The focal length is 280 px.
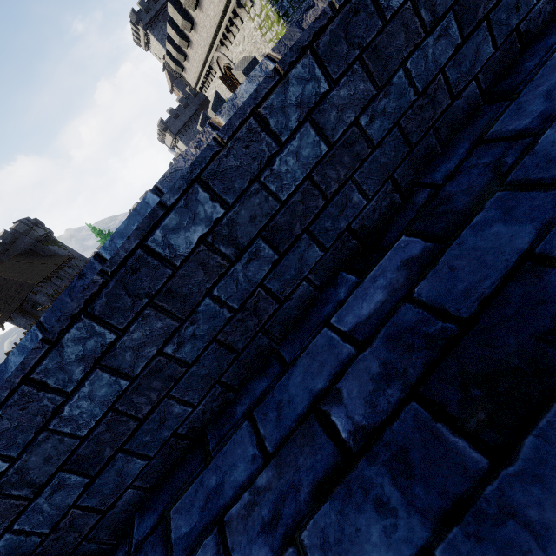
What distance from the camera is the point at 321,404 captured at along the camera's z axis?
121 cm

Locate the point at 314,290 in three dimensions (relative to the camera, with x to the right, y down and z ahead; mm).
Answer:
(213, 73, 1606)

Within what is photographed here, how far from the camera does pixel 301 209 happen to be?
1422 mm

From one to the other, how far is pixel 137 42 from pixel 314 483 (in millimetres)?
87649

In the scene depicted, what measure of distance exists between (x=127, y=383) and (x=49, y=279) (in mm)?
47919

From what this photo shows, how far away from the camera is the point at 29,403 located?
1.21 m

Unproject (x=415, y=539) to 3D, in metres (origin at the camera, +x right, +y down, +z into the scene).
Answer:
(0.37, 0.70, 0.75)

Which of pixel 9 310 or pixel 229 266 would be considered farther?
pixel 9 310

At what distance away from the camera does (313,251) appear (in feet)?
4.99

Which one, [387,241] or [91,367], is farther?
[387,241]

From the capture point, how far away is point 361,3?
1.23 meters

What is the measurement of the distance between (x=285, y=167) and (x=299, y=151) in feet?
0.33

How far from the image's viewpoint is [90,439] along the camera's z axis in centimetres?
137

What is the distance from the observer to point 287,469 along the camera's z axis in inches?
45.1

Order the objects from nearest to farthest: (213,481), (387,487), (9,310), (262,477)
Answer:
(387,487), (262,477), (213,481), (9,310)

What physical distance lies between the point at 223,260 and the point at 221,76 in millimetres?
28879

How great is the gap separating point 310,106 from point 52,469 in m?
2.12

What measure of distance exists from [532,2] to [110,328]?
9.34ft

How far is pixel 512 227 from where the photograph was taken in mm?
1072

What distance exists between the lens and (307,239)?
1.49 m

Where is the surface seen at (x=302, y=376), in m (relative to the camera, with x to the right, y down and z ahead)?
(0.12, 0.48, 1.35)

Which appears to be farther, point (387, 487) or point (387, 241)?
point (387, 241)

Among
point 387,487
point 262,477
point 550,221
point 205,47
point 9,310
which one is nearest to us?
point 387,487
